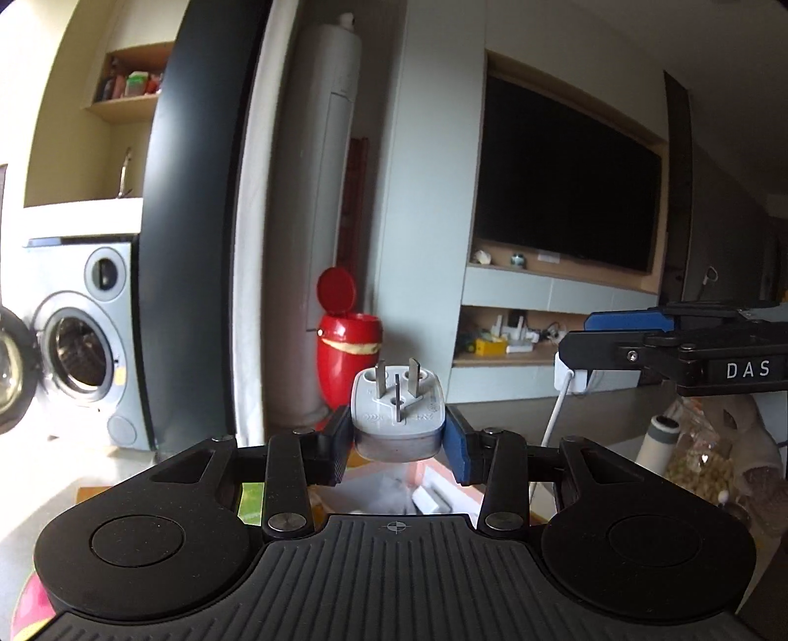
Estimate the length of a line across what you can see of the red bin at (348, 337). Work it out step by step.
Physical size: about 23.8 cm
Edge pixels: (317, 338), (382, 338)
Size in the image = 382 - 317 = 65 px
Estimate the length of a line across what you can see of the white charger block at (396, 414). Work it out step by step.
Physical size: about 3.4 cm
Edge pixels: (351, 414), (444, 414)
Size in the image = 444 - 351 = 93 px
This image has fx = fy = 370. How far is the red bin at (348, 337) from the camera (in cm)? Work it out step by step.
Depth = focal length * physical size / size in the image = 370 * 23.8 / 65 = 135.5 cm
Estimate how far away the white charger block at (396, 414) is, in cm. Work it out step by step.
Depth = focal length * physical size / size in the image = 370 * 3.4 / 93 = 13.5 cm
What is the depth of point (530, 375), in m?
2.117
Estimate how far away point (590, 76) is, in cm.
175.2
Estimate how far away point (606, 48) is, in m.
1.729
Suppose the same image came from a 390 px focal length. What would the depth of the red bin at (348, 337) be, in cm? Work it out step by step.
Depth = focal length * physical size / size in the image = 390 * 23.8 / 65 = 142.8 cm
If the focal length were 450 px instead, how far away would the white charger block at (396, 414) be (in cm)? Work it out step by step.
Depth = focal length * physical size / size in the image = 450 * 3.4 / 93 = 16.5 cm
